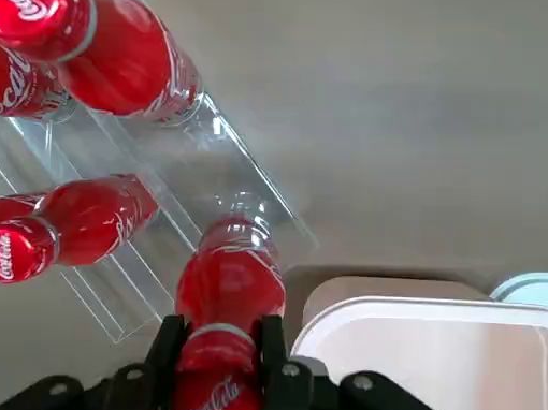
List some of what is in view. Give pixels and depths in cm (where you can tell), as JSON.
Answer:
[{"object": "clear rack", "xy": [124, 298]}, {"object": "red Coca-Cola bottle", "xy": [228, 288], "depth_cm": 16.4}]

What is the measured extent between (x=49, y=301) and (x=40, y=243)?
325 mm

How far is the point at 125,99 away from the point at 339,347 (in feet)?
1.25

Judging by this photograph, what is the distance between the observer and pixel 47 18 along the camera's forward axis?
105 millimetres

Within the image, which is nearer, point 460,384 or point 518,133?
point 518,133

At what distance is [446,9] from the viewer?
0.42m

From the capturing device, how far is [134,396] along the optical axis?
9.8cm

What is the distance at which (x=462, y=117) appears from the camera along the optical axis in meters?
0.44

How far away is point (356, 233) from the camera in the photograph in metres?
0.45

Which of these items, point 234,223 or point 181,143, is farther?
point 181,143

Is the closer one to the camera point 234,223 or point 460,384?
point 234,223

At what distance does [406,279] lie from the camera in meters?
0.46

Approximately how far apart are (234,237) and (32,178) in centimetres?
33.3

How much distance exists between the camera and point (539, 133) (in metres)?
0.44

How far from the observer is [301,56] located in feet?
1.39

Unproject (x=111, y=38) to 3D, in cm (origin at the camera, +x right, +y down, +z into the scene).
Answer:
(-6.0, -6.1, 14.6)

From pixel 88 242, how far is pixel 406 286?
31.1 cm

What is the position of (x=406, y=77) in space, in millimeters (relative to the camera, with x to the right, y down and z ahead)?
(136, -131, 429)
